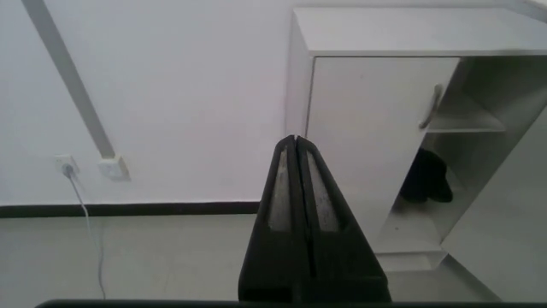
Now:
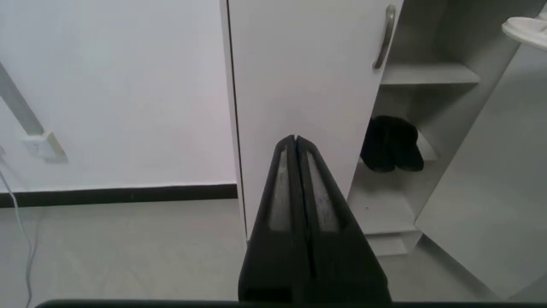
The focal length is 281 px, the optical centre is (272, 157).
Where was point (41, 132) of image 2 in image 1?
[113, 156]
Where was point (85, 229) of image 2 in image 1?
[143, 238]
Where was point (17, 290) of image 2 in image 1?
[93, 290]
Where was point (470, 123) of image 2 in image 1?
[496, 165]
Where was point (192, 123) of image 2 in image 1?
[244, 150]
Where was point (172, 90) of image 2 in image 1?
[230, 124]
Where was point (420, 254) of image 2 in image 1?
[445, 271]
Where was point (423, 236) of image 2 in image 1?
[448, 256]
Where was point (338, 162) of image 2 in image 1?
[381, 197]
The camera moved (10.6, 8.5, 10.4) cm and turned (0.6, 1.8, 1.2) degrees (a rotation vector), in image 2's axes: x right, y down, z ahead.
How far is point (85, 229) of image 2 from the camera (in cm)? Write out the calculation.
In image 1: (143, 238)
Lens distortion: small
With the camera's turn undone = (143, 238) rotated by (-0.6, -1.8, -1.2) degrees = (134, 245)
Shift in x = 134 - 85 = 49 px
Pixels from centre = 134 - 272 = -138 px
Depth = (focal length * move right - pixels from centre * move ahead) / shift = (281 * 10.6 - (-138) * 10.4) / 49 = (2978.6 - (-1435.2)) / 49 = 4413.8 / 49 = 90.1 cm
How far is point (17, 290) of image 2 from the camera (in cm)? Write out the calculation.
In image 1: (93, 290)
Lens distortion: small
With the camera's turn undone = (93, 290) rotated by (-0.6, -1.8, -1.2) degrees = (82, 300)
Shift in x = 82 - 17 = 65 px
Pixels from centre = 82 - 272 = -190 px
Depth = (focal length * move right - pixels from centre * move ahead) / shift = (281 * 10.6 - (-190) * 10.4) / 65 = (2978.6 - (-1976)) / 65 = 4954.6 / 65 = 76.2 cm
